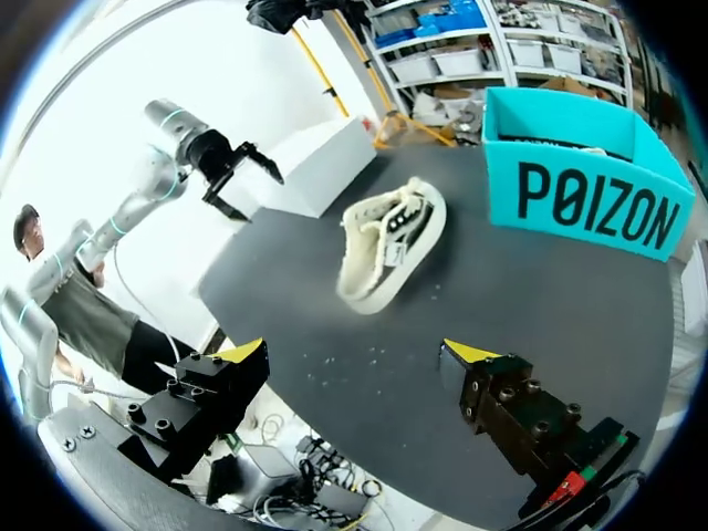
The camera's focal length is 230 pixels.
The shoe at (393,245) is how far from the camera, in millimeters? 320 mm from the camera.
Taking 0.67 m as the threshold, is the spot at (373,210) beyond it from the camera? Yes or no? No.
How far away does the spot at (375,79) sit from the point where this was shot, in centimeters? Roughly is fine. It's 163 cm away.
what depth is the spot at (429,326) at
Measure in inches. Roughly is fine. The camera is 12 in from the spot at (429,326).
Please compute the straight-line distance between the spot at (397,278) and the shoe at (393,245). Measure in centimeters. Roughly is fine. ~5 cm
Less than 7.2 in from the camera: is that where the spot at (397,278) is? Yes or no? No.
